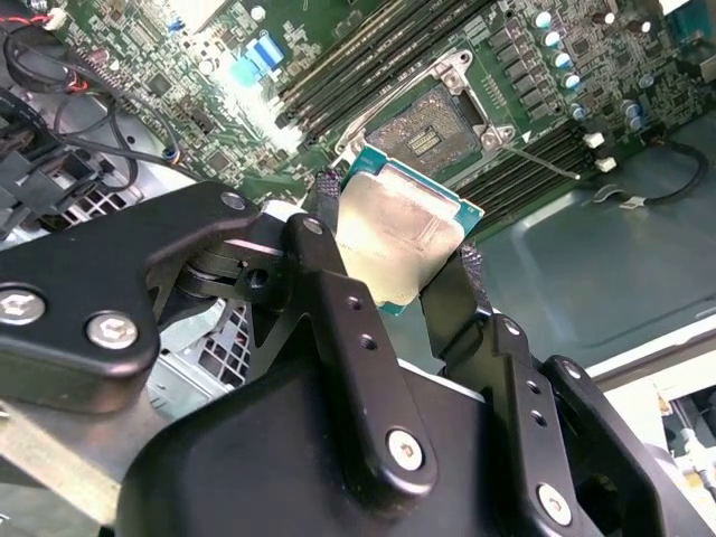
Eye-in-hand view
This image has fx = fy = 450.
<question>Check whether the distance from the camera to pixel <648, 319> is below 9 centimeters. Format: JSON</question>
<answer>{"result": false}</answer>
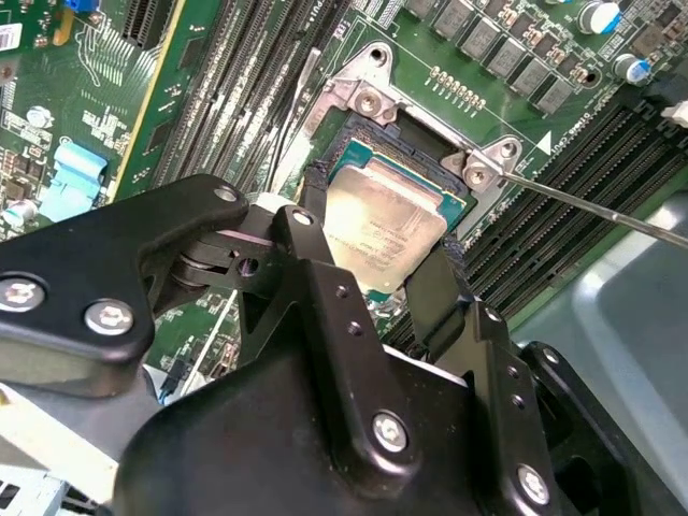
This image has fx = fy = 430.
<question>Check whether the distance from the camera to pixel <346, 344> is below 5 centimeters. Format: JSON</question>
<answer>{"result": false}</answer>
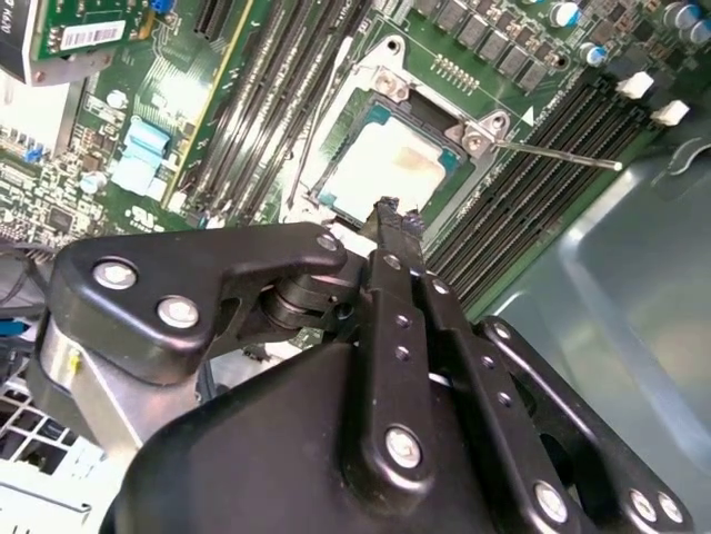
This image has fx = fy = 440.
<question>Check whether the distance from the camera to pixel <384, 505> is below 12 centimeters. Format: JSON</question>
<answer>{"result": true}</answer>
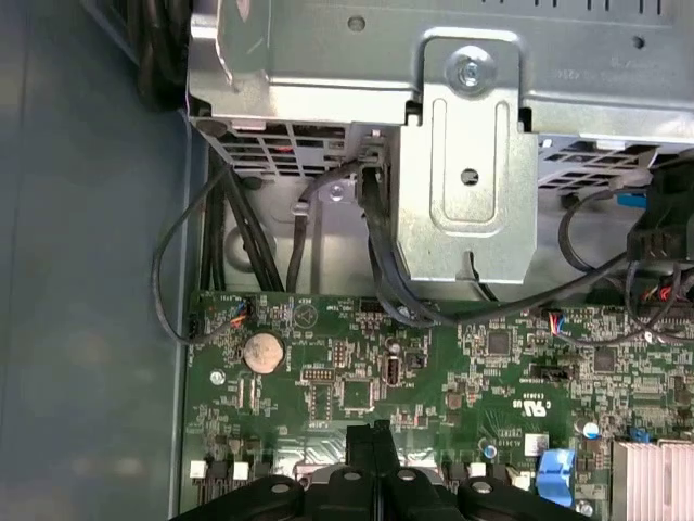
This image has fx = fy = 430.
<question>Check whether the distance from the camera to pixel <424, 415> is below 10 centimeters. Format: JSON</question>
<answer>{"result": false}</answer>
